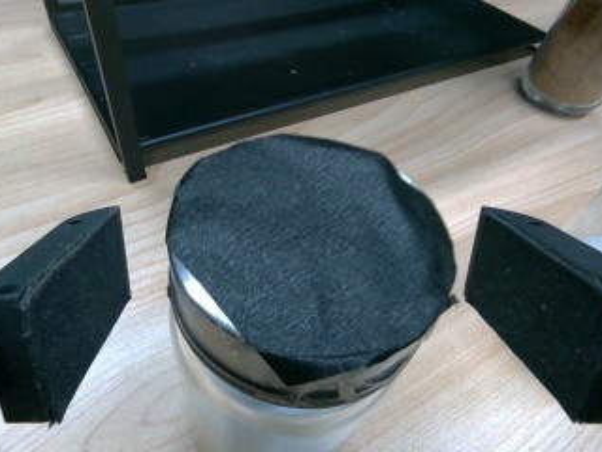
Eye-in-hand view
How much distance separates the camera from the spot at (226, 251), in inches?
Roughly 2.8 in.

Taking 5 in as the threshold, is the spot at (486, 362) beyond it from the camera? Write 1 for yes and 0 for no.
1

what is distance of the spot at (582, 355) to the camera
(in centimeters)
Roughly 7.1 cm.

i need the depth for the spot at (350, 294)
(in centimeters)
Roughly 6.9 cm.

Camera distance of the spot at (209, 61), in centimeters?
Roughly 28.6 cm.

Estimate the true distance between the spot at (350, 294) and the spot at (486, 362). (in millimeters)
Roughly 144 mm.

